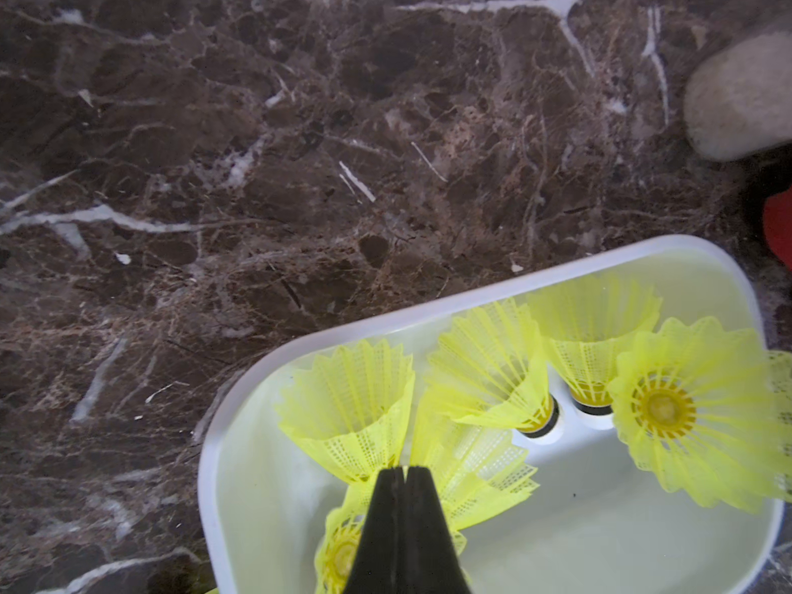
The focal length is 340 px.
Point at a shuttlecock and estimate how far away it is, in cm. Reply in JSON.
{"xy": [717, 424], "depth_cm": 15.0}
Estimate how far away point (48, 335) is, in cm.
15.9
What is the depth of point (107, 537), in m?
0.166
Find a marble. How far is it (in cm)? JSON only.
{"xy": [216, 172], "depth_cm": 17.0}
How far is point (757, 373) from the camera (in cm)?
14.3
